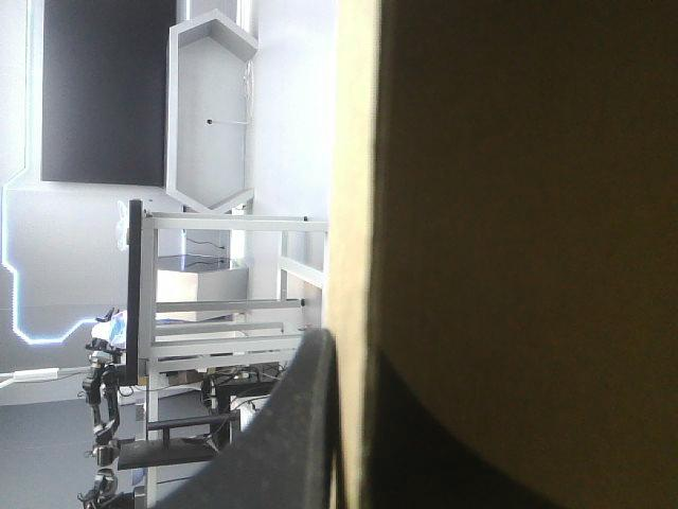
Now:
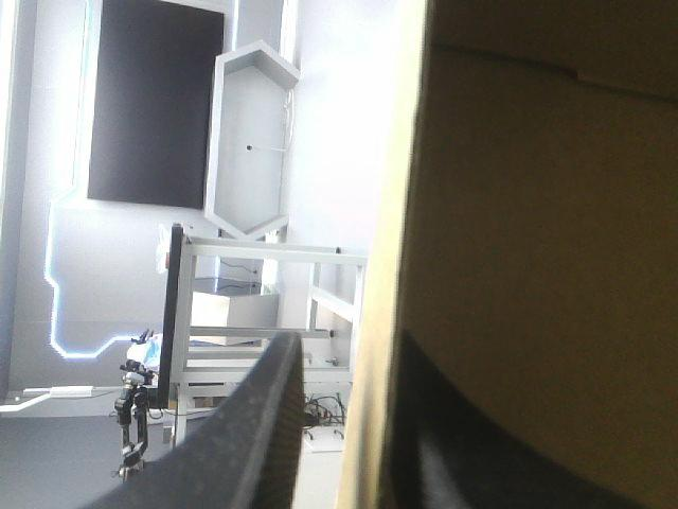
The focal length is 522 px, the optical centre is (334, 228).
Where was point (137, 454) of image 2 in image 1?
[109, 432]
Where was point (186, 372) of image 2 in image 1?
[155, 347]
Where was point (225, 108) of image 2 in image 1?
[182, 81]
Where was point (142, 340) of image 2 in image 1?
[107, 319]
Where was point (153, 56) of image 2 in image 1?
[102, 28]
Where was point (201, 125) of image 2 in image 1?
[158, 99]
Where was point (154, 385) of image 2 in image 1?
[122, 362]
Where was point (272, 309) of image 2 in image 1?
[242, 282]
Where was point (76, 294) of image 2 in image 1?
[37, 279]
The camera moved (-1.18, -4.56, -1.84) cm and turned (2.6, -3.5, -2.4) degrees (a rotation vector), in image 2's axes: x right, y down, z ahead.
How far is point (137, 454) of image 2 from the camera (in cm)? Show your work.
In image 1: (109, 432)
Lens distortion: small
Corrected for the turn = (109, 432) rotated by (-2.6, 3.5, 2.4) degrees = (133, 445)
Disparity in y = 445 - 454 = -9 px, too small to triangulate
Depth by eye: about 273.4 cm
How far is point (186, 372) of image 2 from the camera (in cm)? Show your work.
In image 1: (155, 347)
Lens distortion: small
Corrected for the turn = (155, 347) rotated by (-2.6, 3.5, 2.4) degrees = (183, 363)
Disparity in y = 363 - 372 = -9 px, too small to triangulate
Depth by eye: about 258.9 cm
